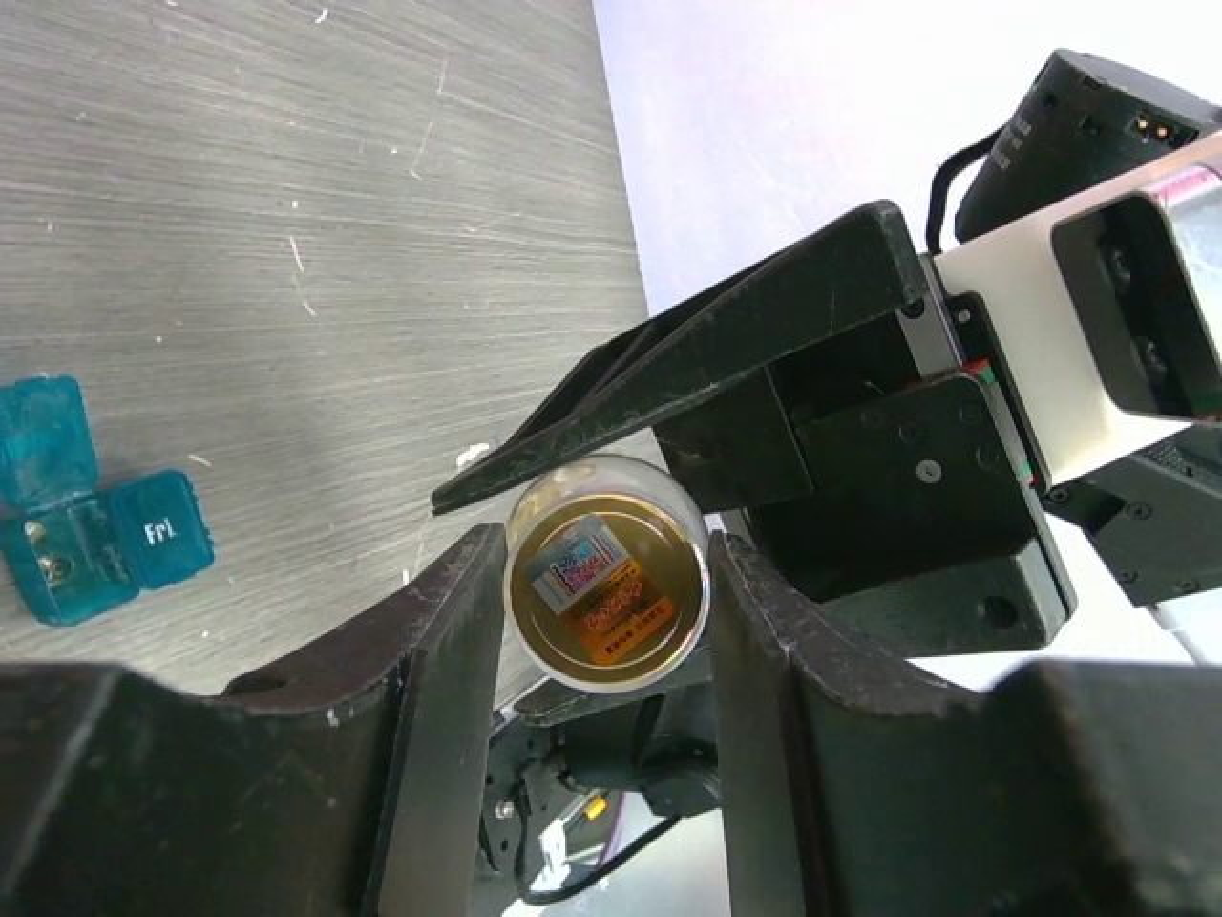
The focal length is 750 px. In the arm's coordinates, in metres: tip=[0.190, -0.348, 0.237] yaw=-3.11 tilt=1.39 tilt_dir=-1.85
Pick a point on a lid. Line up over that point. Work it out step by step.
Lid: at (48, 463)
Where the gripper would land: (600, 546)
Offset right in the image ≈ -0.022 m
Offset up in the image ≈ 0.042 m
Image right, in the arm's axes = (cos(yaw), sin(yaw)) = (cos(-3.11), sin(-3.11)) = (-1.000, -0.032)
Image up, in the arm's axes = (-sin(yaw), cos(yaw)) = (0.032, -1.000)
Move = offset right × image right + offset up × image up = -0.022 × (-1.000, -0.032) + 0.042 × (0.032, -1.000) = (0.023, -0.041) m
New position = tip + move = (0.190, -0.348) + (0.023, -0.041) = (0.213, -0.389) m
Distance to move = √(0.023² + (-0.041)²) = 0.047 m
Already lined up (within 0.02 m)? 0.047 ≥ 0.02, so no
